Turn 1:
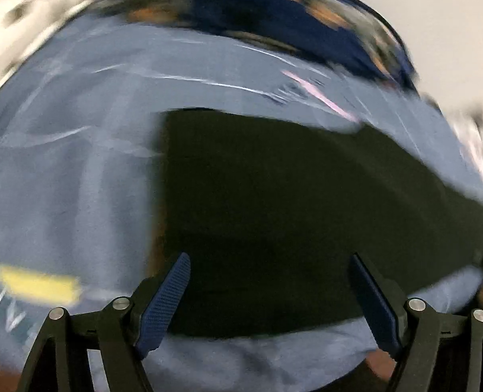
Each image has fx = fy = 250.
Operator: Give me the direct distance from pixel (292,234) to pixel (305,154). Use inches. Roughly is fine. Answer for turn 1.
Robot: It's about 3 inches.
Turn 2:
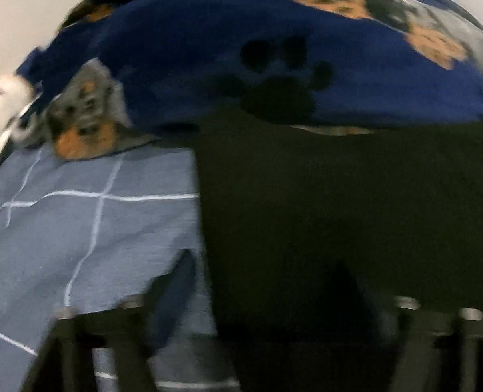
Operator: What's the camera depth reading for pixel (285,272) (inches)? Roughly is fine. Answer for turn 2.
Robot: About 5 inches from the camera.
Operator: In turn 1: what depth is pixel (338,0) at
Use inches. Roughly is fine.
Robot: Roughly 15 inches.
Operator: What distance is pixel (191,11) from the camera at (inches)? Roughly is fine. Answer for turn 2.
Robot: That's 5 inches.
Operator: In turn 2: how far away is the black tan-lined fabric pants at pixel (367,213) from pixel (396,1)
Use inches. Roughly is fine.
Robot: It's about 9 inches.
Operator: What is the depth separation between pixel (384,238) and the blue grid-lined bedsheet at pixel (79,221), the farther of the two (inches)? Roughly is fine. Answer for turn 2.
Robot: Around 1 inch deeper.
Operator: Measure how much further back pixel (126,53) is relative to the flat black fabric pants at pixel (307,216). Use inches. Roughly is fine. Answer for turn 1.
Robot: The gap is 3 inches.
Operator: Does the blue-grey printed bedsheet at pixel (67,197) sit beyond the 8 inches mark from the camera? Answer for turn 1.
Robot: No
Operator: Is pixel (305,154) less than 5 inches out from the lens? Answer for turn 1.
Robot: No
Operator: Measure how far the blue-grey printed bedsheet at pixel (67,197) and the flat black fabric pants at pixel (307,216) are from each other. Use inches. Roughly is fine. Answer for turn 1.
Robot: 7 inches
